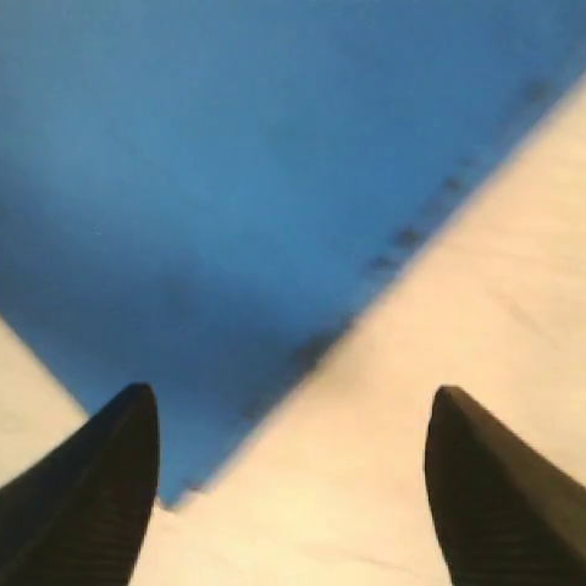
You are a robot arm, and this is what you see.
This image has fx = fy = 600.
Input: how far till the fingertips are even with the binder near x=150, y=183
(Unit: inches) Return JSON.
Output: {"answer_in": 2.5}
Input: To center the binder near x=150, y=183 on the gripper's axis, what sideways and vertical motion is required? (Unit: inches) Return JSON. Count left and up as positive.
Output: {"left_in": 1.5, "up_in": 1.4}
